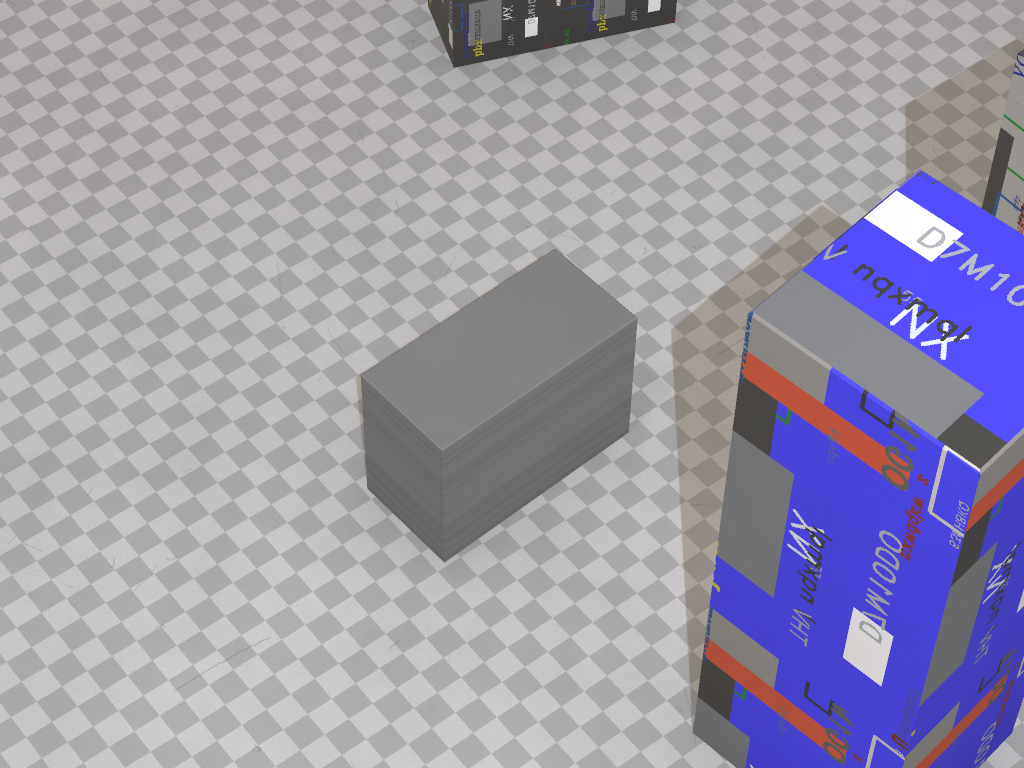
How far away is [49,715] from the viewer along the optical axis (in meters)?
0.78

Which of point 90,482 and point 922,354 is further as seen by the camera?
point 90,482

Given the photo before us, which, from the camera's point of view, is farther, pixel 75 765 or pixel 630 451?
pixel 630 451

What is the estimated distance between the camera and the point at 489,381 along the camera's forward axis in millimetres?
786

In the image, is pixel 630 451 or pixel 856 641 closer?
pixel 856 641

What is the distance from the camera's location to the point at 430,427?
0.77m

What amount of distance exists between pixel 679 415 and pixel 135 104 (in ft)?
0.84

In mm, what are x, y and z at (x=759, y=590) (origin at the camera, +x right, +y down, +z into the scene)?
(70, 58, 694)

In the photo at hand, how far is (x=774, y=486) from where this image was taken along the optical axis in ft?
2.15

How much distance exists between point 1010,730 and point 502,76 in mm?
339

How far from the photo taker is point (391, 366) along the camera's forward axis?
0.79 m

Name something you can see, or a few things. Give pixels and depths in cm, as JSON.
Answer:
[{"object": "block", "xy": [498, 403], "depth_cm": 78.1}]

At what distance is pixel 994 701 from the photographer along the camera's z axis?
73.4cm

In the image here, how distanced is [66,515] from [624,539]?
188mm

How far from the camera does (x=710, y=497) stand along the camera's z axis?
2.741 feet

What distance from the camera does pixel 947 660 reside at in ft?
2.18

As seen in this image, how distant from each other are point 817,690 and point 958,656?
0.163 feet

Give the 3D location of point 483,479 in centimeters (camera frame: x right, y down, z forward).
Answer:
(-0.9, 3.1, 80.0)
